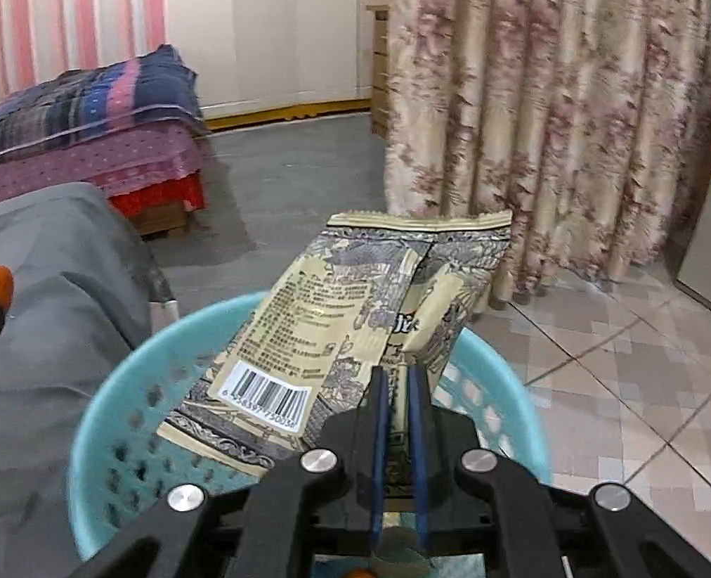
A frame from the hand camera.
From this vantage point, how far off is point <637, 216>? Somewhere near 3.1ft.
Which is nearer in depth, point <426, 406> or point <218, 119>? I'd say point <426, 406>.
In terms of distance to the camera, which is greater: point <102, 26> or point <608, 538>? point <102, 26>
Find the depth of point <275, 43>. Depth: 7.6ft.
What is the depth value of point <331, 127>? The depth is 8.0ft.
